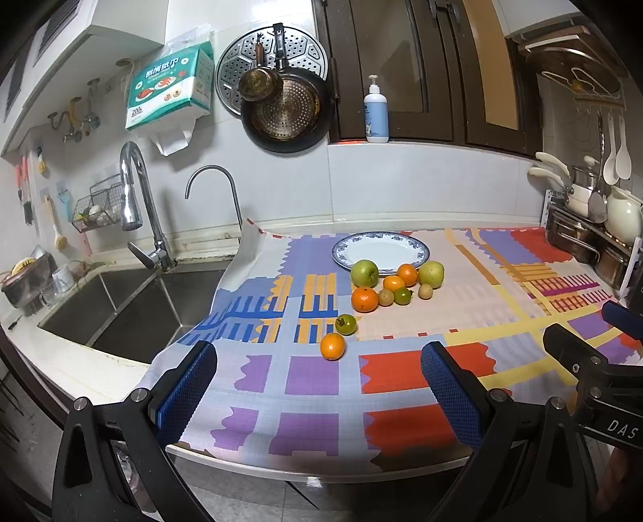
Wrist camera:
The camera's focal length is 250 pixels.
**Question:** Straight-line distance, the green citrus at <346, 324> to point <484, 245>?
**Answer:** ~48.4 centimetres

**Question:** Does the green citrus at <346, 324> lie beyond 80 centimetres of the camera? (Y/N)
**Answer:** N

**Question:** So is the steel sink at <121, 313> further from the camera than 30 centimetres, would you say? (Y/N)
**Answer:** Y

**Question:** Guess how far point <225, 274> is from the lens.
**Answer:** ~52.4 centimetres

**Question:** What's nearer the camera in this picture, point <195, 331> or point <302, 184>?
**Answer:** Point <195, 331>

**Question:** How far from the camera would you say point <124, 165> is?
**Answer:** ~34.9 centimetres

